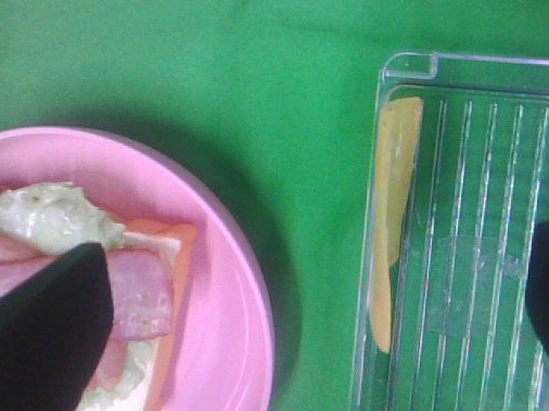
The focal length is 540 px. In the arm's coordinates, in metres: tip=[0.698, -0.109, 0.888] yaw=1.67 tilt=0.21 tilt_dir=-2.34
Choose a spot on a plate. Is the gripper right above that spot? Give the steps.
Plate: at (225, 351)
Going straight down, the gripper lands at: (342, 134)
Gap right in the picture ≈ -0.057 m
Gap up in the picture ≈ -0.116 m
Picture right, in the arm's axes = (cos(yaw), sin(yaw)) = (cos(1.67), sin(1.67)) = (-0.099, 0.995)
Picture up, in the arm's axes = (-sin(yaw), cos(yaw)) = (-0.995, -0.099)
Move = gap right × picture right + gap up × picture up = -0.057 × (-0.099, 0.995) + (-0.116) × (-0.995, -0.099) = (0.121, -0.045) m
Goal = tip + move = (0.698, -0.109) + (0.121, -0.045) = (0.819, -0.154) m
Distance to move = √(0.121² + (-0.045)²) = 0.129 m
Lined up (within 0.02 m)? 0.129 ≥ 0.02, so no
